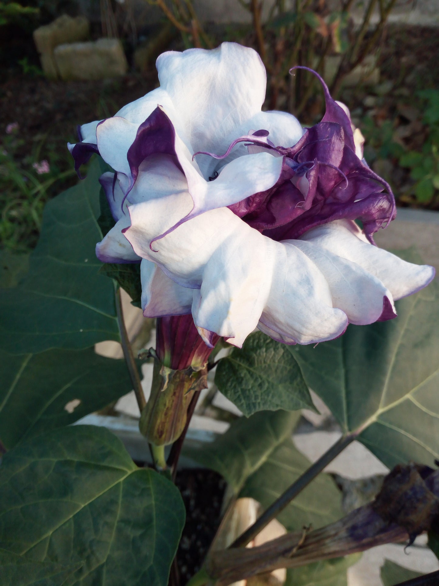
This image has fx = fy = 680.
i need the depth for the purple petal at (333, 109)
In cm, please. No need to be exact. Return JSON.
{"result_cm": 23}
i need the depth for the white petal at (236, 273)
In cm, please. No need to be exact. Return JSON.
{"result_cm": 21}
Longest visible extent of the white petal at (236, 273)? In cm, please. No need to be exact. Return JSON.
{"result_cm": 8}
